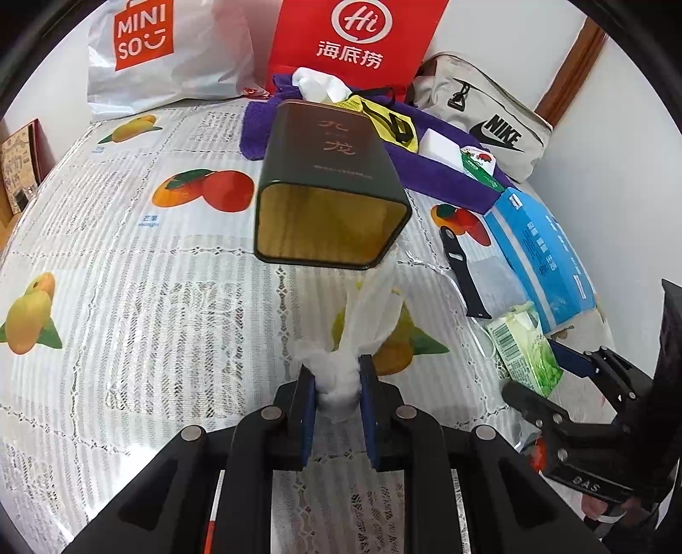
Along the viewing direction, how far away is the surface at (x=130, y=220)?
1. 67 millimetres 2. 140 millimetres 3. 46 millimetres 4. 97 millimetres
2
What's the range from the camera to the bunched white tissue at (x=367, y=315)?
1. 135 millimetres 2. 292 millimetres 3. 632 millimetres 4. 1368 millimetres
1
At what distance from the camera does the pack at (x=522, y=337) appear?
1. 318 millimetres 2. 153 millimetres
2
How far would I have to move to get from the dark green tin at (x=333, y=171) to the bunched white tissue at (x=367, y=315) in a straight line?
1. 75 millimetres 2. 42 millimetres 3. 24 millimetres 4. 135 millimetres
1
